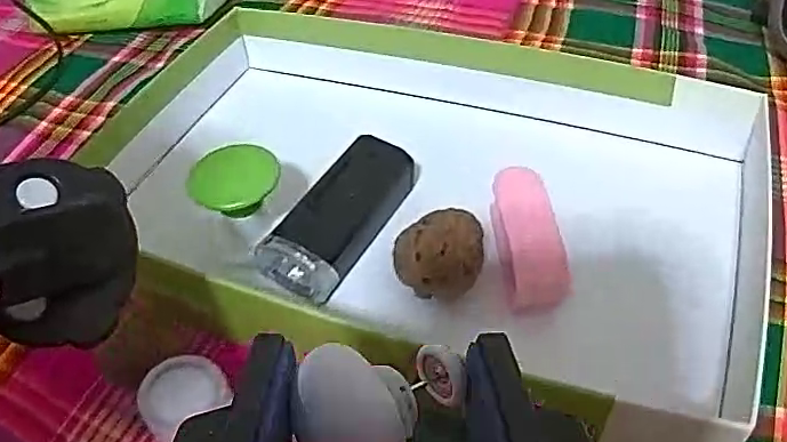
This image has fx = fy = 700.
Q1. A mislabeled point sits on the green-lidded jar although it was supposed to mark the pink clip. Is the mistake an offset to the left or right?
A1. left

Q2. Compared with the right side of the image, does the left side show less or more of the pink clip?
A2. less

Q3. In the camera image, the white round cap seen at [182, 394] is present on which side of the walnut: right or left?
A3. left

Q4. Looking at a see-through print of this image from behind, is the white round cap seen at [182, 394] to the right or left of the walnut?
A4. right

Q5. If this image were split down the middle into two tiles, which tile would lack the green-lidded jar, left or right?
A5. right

